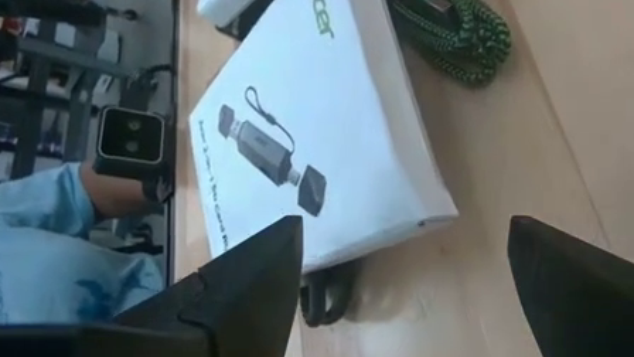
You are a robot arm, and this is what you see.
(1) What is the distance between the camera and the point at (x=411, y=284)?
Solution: 15.8 centimetres
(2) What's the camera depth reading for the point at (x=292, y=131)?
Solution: 14.1 centimetres
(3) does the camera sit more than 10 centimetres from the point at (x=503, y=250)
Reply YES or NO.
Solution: YES
